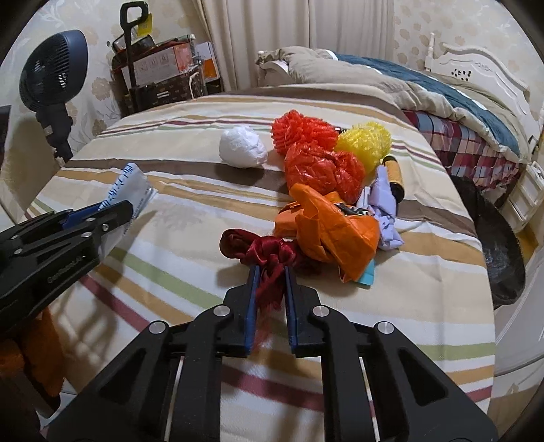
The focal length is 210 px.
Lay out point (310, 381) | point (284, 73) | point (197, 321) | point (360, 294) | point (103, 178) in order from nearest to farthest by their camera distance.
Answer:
point (197, 321) → point (310, 381) → point (360, 294) → point (103, 178) → point (284, 73)

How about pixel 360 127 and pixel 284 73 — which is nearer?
pixel 360 127

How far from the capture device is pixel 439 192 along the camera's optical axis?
0.184 metres

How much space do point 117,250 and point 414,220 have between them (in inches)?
10.94

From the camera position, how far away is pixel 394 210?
144 mm

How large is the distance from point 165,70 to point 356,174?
1.160 meters

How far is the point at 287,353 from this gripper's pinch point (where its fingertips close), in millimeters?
49

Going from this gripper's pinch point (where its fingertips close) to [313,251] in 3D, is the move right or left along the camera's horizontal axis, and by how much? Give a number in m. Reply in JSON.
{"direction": "right", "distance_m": 0.024}

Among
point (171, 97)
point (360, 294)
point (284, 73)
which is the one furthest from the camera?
point (171, 97)

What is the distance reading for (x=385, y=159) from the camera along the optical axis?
7.86 inches

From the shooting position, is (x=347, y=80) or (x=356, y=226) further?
(x=347, y=80)

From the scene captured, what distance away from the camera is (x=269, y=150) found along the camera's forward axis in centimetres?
24.6

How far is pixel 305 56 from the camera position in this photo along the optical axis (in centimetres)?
67.0

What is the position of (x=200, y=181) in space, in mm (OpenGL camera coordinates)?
(-77, 40, -213)

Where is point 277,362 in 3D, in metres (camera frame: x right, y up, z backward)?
(0.003, -0.083, -0.101)

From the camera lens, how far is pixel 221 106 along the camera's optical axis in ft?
1.218

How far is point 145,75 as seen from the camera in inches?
30.31

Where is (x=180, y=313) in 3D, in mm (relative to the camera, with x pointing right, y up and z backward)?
(-62, -64, -122)

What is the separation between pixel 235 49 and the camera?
4.552ft

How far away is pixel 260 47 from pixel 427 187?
195.5 cm

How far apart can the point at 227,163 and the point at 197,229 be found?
84 mm

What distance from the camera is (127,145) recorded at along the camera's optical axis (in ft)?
1.016

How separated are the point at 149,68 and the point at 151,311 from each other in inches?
47.56

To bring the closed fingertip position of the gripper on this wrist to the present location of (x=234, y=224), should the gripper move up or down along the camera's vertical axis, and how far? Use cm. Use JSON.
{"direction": "up", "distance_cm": 3.2}

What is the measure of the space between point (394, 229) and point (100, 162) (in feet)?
1.483

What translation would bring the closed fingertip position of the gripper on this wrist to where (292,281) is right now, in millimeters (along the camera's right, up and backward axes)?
(9, 6, 28)

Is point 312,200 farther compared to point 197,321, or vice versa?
point 312,200
